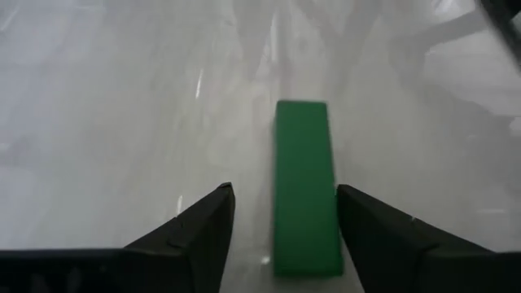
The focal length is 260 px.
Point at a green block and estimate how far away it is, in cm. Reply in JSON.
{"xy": [306, 239], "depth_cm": 10.0}
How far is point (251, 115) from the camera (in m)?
0.149
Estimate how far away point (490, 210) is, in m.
0.135
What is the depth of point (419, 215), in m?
0.129
